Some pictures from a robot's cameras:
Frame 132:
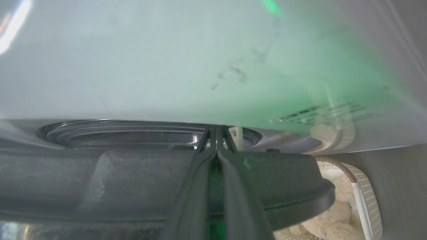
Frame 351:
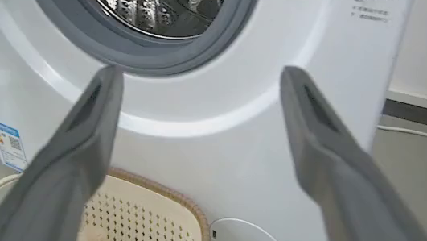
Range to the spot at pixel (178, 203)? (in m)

0.565

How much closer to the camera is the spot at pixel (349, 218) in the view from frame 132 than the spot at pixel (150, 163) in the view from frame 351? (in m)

0.206

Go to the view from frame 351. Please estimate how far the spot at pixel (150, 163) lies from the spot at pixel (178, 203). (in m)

0.066

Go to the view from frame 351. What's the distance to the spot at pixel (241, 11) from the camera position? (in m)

0.391

